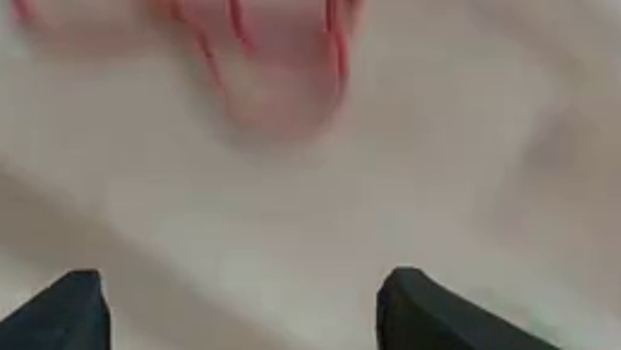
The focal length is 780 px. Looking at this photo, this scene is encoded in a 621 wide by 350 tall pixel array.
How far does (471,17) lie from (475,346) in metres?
0.10

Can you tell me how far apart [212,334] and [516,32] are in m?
0.10

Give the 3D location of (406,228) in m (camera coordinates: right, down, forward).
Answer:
(0.021, 0.012, 0.182)

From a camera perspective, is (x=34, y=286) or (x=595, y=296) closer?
(x=34, y=286)

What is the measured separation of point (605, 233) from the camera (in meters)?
0.19

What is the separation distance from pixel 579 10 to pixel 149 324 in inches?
4.59

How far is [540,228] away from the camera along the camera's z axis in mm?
187

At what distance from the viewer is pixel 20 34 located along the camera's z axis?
159 millimetres

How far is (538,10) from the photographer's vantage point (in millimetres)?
177

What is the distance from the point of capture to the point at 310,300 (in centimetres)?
18.2

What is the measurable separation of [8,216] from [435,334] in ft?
0.37

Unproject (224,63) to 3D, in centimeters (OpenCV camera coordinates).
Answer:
(-1.9, -2.4, 16.8)

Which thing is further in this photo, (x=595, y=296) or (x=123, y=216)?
(x=595, y=296)

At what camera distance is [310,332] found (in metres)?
0.18

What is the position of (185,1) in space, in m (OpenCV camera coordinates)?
(-0.027, -0.037, 0.164)

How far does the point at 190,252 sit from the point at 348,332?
1.63 inches

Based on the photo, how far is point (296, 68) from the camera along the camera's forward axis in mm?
171

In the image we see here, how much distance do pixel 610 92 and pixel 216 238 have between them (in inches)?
3.62

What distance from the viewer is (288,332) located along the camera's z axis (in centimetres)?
18.3

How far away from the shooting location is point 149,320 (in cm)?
17.7
